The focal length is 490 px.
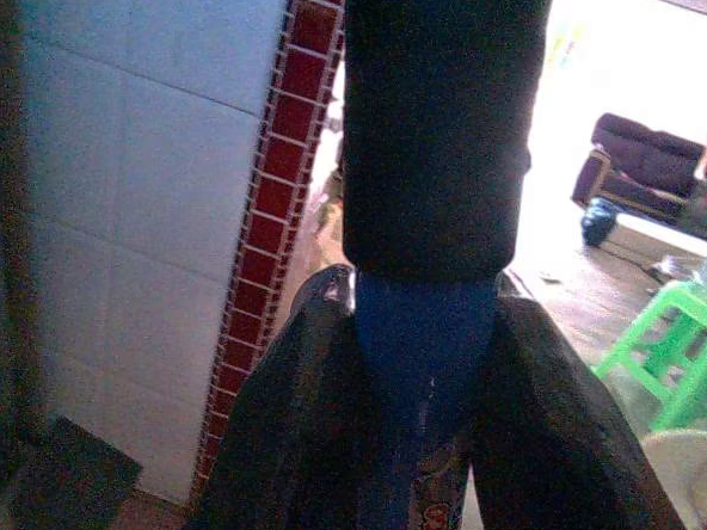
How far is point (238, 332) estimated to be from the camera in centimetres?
64.6

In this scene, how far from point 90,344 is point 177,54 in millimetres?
465

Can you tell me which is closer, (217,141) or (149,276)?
(217,141)

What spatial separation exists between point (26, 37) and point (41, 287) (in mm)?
341

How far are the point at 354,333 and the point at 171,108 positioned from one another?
53.2cm

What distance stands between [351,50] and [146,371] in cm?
76.6

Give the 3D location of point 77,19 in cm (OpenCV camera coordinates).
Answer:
(-29.2, -25.9, 51.3)

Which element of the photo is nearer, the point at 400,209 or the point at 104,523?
the point at 400,209

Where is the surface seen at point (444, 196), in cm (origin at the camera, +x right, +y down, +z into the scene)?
(1.1, -0.8, 5.8)

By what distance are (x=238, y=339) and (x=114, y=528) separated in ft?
1.506

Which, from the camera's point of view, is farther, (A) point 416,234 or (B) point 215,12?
(B) point 215,12

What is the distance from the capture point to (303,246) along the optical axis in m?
0.663

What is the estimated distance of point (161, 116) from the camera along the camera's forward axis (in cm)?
53.8

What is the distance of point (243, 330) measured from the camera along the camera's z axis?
2.106 ft

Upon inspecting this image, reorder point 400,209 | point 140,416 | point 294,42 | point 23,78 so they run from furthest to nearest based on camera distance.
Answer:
1. point 140,416
2. point 23,78
3. point 294,42
4. point 400,209

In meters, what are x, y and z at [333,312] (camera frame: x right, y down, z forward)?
(-0.003, 0.007, 0.073)

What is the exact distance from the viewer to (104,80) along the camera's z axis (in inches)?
21.14

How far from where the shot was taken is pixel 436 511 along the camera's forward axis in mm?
83

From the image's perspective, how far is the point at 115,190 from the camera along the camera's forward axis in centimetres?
60.0

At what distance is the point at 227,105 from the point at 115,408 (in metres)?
0.553

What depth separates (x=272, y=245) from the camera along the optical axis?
57.4cm

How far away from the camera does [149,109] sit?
53.8cm

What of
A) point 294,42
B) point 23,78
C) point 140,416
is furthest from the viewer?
point 140,416
